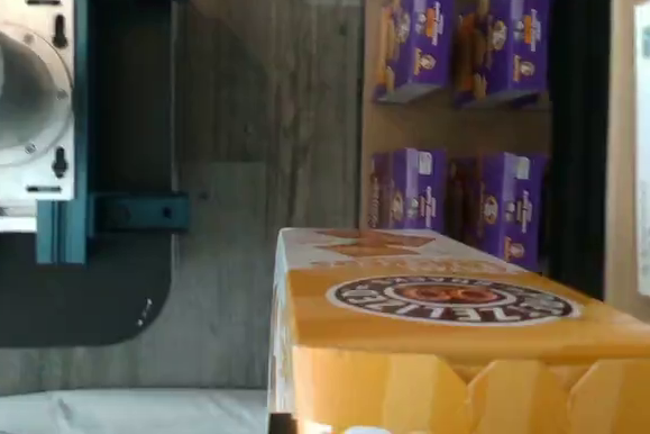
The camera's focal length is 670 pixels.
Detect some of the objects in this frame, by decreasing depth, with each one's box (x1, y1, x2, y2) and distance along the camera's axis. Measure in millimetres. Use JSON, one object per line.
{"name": "purple box", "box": [367, 153, 391, 229], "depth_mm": 923}
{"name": "purple box", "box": [475, 153, 547, 271], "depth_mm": 804}
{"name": "purple box", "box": [388, 148, 447, 233], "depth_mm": 794}

